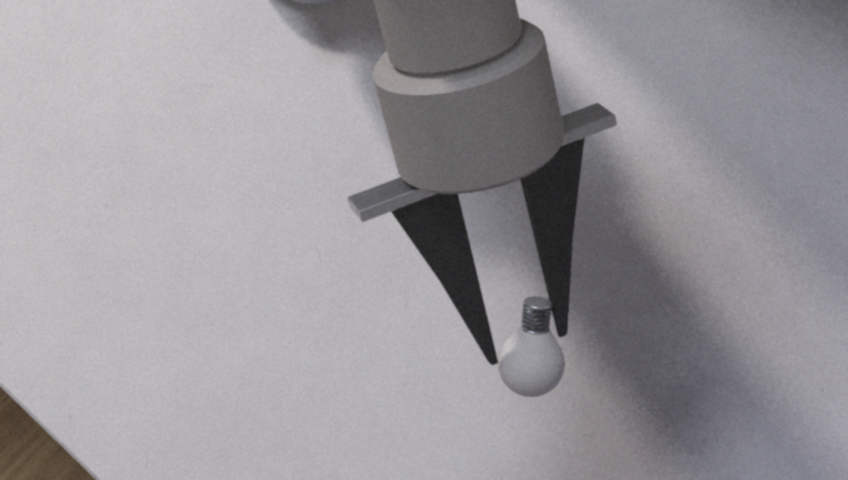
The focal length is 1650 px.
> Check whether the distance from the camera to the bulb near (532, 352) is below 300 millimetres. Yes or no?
No.
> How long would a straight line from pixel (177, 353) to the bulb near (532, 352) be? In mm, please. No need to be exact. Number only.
306
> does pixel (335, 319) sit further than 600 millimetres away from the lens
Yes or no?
Yes.
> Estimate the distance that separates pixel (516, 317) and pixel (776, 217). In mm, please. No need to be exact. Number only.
174
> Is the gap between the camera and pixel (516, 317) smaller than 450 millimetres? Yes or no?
No.
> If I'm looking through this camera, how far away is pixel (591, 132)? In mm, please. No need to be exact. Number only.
742
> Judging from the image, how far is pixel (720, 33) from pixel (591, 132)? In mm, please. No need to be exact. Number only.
339
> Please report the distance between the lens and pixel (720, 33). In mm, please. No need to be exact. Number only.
1050
